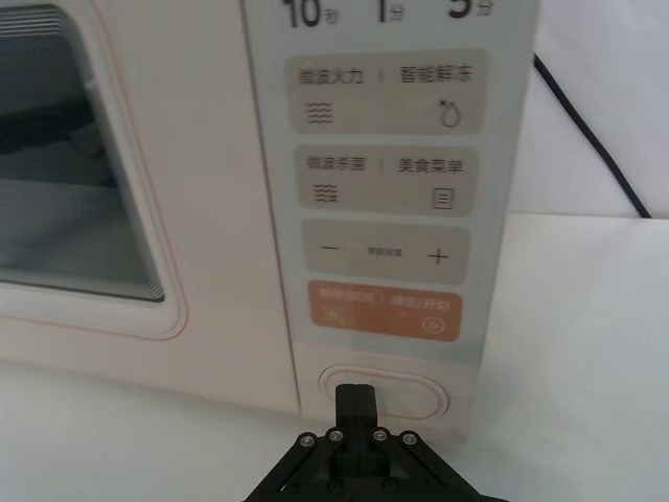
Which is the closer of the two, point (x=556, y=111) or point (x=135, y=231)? I'd say point (x=135, y=231).
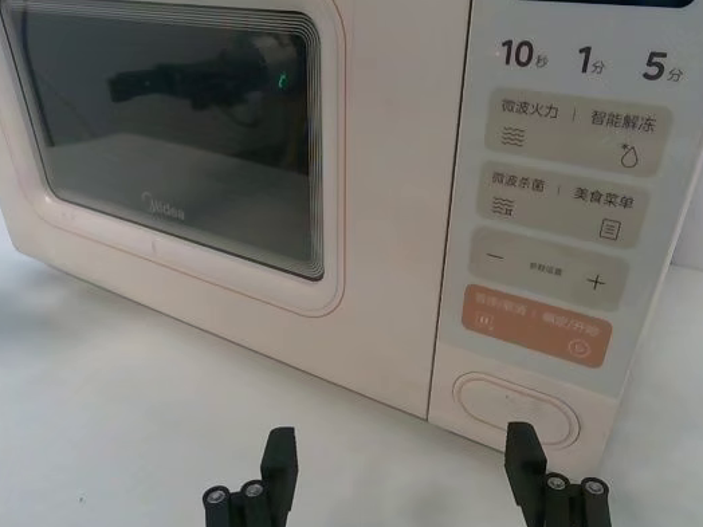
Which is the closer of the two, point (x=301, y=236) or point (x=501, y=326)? I'd say point (x=501, y=326).
